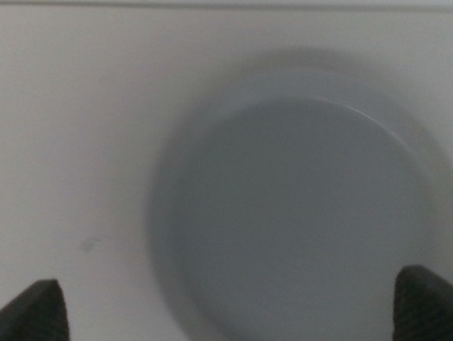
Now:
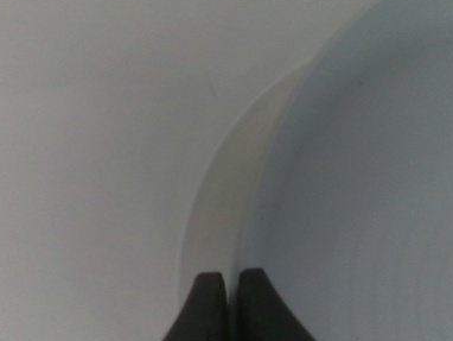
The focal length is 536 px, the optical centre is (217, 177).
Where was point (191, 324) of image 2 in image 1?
on the gripper
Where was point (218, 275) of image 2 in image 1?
on the gripper
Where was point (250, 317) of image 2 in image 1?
on the gripper
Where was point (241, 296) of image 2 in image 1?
on the gripper
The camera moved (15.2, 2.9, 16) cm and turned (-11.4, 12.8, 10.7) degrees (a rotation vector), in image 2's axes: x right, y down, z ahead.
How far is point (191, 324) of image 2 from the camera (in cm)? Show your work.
Match in image 1: it moves with the camera, so can't triangulate
Estimated depth ~ 9.2 cm
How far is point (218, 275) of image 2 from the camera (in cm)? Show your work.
Match in image 1: it moves with the camera, so can't triangulate
Estimated depth ~ 11.5 cm
